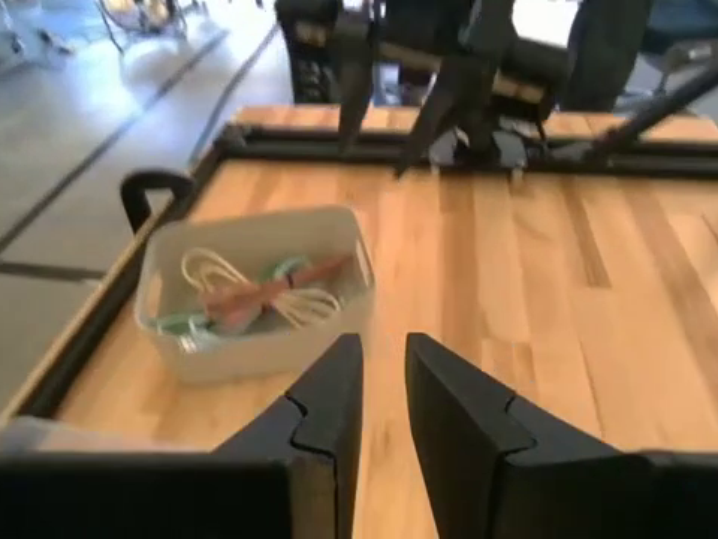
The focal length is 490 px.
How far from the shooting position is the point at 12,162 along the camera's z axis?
253.2 cm

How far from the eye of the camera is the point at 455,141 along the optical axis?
67.2cm

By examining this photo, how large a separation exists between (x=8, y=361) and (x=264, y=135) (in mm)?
1389

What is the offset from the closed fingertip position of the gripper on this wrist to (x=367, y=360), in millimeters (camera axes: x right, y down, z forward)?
(1, 62, 330)

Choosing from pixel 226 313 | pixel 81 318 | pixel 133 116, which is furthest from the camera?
pixel 133 116

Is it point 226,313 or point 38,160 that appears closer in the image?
point 226,313

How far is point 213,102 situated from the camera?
3.005 metres

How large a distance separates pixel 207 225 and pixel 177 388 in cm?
15.4

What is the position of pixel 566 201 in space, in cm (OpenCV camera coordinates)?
(25.7, -8.5, 61.1)

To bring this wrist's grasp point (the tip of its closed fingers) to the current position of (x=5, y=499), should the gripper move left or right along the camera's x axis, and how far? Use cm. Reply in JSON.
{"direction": "left", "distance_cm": 3.2}

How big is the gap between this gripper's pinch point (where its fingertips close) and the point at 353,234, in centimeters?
36.2

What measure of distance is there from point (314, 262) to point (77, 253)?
183.0 cm

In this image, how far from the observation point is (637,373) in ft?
1.382

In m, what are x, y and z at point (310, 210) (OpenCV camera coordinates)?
(-0.048, -0.058, 0.476)

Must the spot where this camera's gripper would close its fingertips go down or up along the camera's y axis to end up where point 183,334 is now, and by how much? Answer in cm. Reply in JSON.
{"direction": "down", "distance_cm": 3.4}

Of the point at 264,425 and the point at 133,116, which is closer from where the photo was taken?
the point at 264,425

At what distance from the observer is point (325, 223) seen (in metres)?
0.484

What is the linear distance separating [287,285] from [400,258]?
0.148 metres

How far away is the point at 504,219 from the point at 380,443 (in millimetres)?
328

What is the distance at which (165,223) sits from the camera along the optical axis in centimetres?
58.1

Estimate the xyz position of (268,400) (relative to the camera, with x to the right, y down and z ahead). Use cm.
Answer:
(-7.8, 11.2, 41.0)

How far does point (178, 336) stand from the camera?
391 mm

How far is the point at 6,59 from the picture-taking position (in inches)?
141.71

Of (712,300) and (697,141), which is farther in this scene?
(697,141)

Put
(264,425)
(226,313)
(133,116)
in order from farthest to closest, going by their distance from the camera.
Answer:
1. (133,116)
2. (226,313)
3. (264,425)

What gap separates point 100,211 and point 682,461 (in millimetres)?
2461

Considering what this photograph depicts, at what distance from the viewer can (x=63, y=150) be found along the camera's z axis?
2618 mm
